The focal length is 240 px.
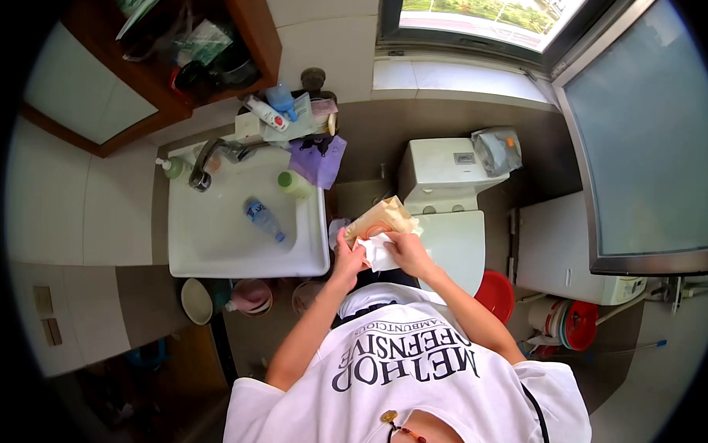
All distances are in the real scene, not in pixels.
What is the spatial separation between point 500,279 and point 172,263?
164.1 cm

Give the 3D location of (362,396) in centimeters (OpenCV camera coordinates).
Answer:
(0.6, 20.1, 22.0)

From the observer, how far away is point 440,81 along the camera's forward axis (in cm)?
55.7

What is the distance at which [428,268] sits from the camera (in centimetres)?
43.0

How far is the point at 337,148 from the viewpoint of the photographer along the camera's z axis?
696 millimetres

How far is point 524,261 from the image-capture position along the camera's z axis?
1.221m

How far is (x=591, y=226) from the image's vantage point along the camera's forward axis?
0.451m

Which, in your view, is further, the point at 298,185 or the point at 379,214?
the point at 298,185

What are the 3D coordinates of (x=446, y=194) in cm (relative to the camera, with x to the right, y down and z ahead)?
(43.9, -12.7, 106.8)

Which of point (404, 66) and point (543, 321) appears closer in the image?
point (404, 66)

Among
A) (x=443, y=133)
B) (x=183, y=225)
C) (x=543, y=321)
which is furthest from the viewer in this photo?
(x=543, y=321)

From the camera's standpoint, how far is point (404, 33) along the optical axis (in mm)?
502

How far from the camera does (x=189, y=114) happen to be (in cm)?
33.8

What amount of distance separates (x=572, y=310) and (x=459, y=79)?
1.434m

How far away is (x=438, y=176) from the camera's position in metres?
0.784

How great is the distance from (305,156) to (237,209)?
31.8 cm

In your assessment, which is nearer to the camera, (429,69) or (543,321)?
(429,69)

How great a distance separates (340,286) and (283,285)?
101.4 cm

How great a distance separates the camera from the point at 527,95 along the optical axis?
540 mm

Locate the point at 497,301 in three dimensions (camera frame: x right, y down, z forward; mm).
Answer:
(902, 523, 1266)

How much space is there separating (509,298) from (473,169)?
972mm

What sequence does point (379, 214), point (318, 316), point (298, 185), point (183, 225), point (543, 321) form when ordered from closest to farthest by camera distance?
1. point (318, 316)
2. point (379, 214)
3. point (298, 185)
4. point (183, 225)
5. point (543, 321)

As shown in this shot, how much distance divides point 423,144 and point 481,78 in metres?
0.320
